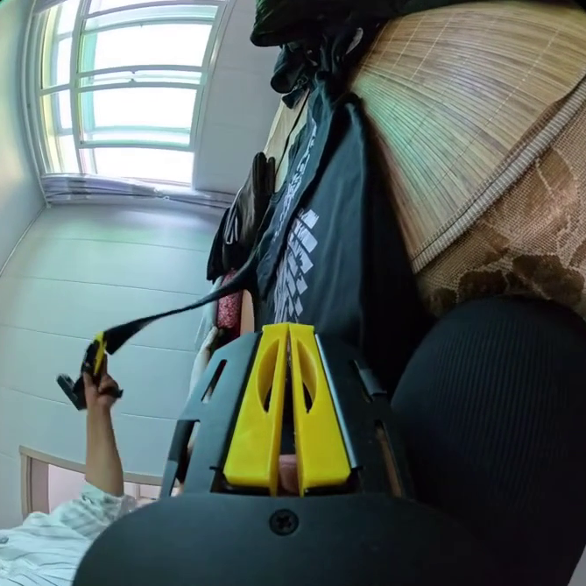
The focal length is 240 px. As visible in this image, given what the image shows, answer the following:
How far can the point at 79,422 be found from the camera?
1.235m

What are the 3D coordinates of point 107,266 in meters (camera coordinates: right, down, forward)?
(-1.766, -0.325, 1.972)

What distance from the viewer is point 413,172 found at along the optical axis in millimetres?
173

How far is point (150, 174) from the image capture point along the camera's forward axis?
2.402 meters

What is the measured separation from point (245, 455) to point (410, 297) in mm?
152

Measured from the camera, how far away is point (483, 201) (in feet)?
0.353

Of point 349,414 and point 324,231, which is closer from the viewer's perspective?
point 349,414

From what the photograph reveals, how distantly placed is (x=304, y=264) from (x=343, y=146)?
172 millimetres

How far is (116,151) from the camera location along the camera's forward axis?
2.065 m

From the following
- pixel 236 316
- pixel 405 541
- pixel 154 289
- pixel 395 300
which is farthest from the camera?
pixel 154 289

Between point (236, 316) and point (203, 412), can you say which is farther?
point (236, 316)

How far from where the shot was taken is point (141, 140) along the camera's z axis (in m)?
2.060

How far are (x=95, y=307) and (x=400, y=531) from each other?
2.443 metres

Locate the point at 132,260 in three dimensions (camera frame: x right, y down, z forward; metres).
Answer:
(-1.541, -0.369, 2.097)

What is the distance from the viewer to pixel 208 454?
5.6 centimetres

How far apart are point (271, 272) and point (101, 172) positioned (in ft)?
10.224

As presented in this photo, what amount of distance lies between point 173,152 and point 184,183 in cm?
39.6

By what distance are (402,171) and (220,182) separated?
266.9 centimetres

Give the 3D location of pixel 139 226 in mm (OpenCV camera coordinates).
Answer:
(-1622, -772, 2320)

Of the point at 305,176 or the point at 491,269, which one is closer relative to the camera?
the point at 491,269

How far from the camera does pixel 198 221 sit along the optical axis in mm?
2593

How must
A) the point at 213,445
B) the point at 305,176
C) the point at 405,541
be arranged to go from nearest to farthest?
the point at 405,541 < the point at 213,445 < the point at 305,176

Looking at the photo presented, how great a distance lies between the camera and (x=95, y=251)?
2.001 meters
